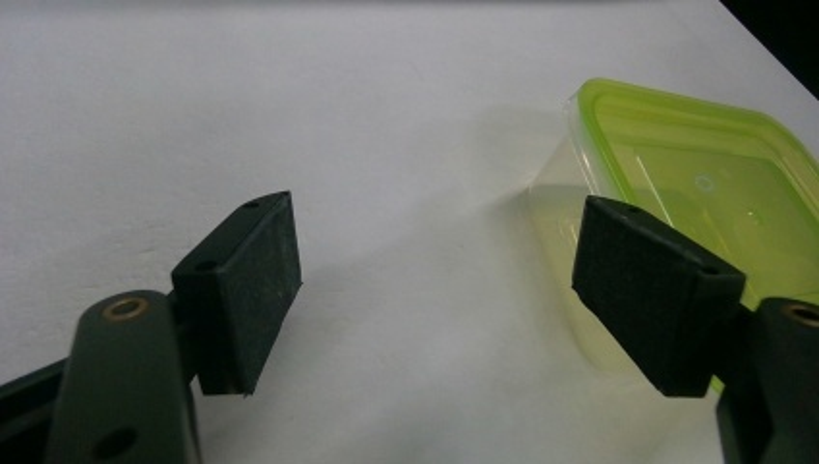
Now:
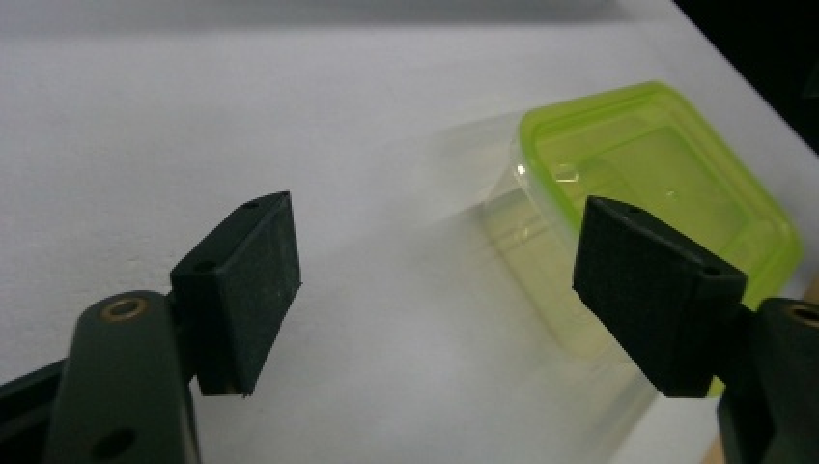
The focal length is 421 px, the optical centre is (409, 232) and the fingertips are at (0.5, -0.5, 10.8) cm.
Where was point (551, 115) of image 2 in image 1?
[615, 90]
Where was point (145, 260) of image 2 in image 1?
[160, 251]
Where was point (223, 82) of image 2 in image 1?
[239, 59]
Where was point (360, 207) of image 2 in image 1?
[391, 193]
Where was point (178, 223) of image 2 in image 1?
[195, 210]
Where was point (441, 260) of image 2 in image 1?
[483, 250]
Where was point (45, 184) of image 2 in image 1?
[49, 169]
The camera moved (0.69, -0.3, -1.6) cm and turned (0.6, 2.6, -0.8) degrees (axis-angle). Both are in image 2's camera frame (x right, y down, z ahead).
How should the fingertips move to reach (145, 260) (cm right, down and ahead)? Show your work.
In image 1: (160, 251)
Lens distortion: small
With the camera's turn undone = (160, 251) rotated by (-0.6, -2.6, 0.8) degrees = (133, 252)
Parallax in x = 133 - 145 = -12 px
Pixels from centre = 133 - 409 = -276 px
Depth = (focal length × move right - pixels from centre × move ahead) / parallax = (421 × 0.69 - (-276) × (-1.6)) / (-12) = (290.49 - 441.6) / (-12) = -151.11 / (-12) = 12.6 cm
Right of the camera = (x - centre x) × depth / focal length = (145 - 409) × 12.6 / 421 = -7.9 cm
Down from the camera = (y - centre y) × depth / focal length = (260 - 232) × 12.6 / 421 = 0.8 cm
From the fingertips = (right, down, depth) - fingertips = (-7.9, 0.8, 12.6) - (0.5, -0.5, 10.8) = (-8.4, 1.3, 1.8) cm
Between the fingers? no
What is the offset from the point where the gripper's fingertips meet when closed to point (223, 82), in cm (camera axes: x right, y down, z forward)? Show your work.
In image 1: (239, 59)
Lens distortion: small
With the camera's turn undone = (239, 59) rotated by (-0.6, -2.6, 0.8) degrees = (220, 58)
Parallax in y = 58 - 82 = -24 px
Pixels from centre = 58 - 232 = -174 px
Depth = (focal length × move down - pixels from centre × move ahead) / parallax = (421 × (-0.3) - (-174) × (-1.6)) / (-24) = (-126.3 - 278.4) / (-24) = -404.7 / (-24) = 16.9 cm
Right of the camera = (x - centre x) × depth / focal length = (223 - 409) × 16.9 / 421 = -7.5 cm
Down from the camera = (y - centre y) × depth / focal length = (82 - 232) × 16.9 / 421 = -6.0 cm
From the fingertips = (right, down, depth) - fingertips = (-7.5, -6.0, 16.9) - (0.5, -0.5, 10.8) = (-8.0, -5.5, 6.1) cm
Between the fingers? no
